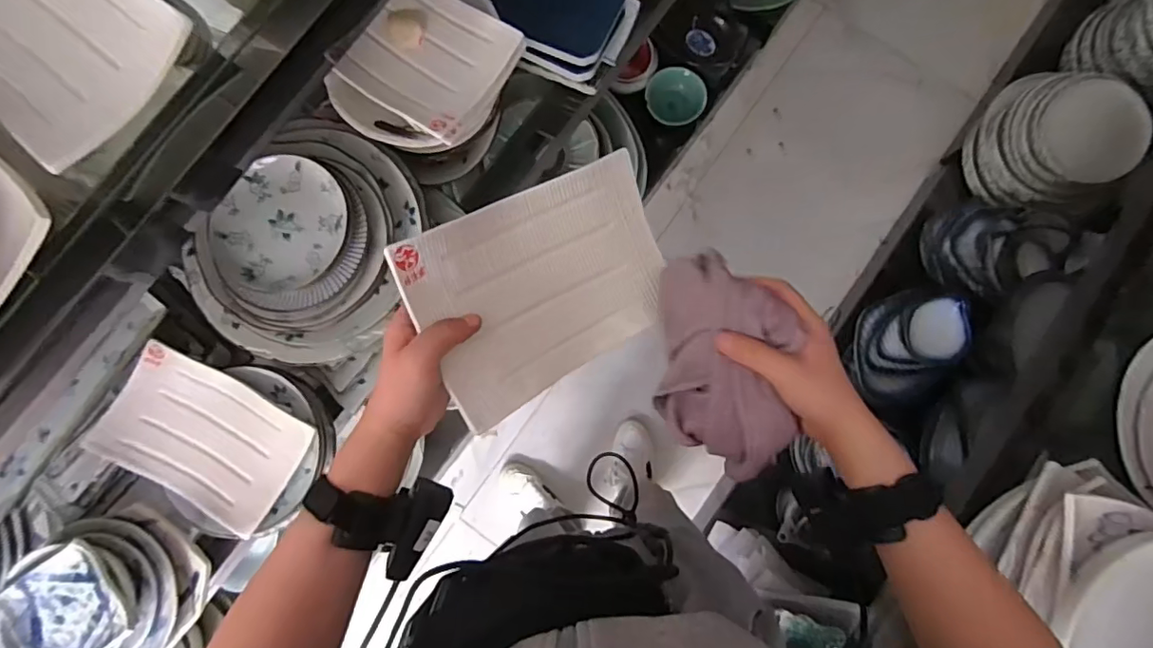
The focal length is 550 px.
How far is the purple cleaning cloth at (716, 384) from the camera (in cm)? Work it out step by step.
Endpoints: (744, 279), (735, 481)
Actual size ≈ 15.3 cm
Size in pixels = √((744 − 735)² + (481 − 279)²) = 202 px
Depth = focal length × actual size ÷ size in pixels = 550 × 15.3 ÷ 202 = 41.7 cm
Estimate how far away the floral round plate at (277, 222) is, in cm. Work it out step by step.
Endpoints: (207, 222), (347, 222)
Actual size ≈ 14.8 cm
Size in pixels = 347 − 207 = 140 px
Depth = focal length × actual size ÷ size in pixels = 550 × 14.8 ÷ 140 = 58.1 cm
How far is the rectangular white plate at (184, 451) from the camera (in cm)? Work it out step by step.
Endpoints: (120, 391), (285, 487)
Actual size ≈ 22.0 cm
Size in pixels = √((285 − 120)² + (487 − 391)²) = 191 px
Depth = focal length × actual size ÷ size in pixels = 550 × 22.0 ÷ 191 = 63.4 cm
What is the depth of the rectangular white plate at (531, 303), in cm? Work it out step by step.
Endpoints: (412, 323), (649, 223)
Actual size ≈ 20.2 cm
Size in pixels = √((649 − 412)² + (323 − 223)²) = 257 px
Depth = focal length × actual size ÷ size in pixels = 550 × 20.2 ÷ 257 = 43.2 cm
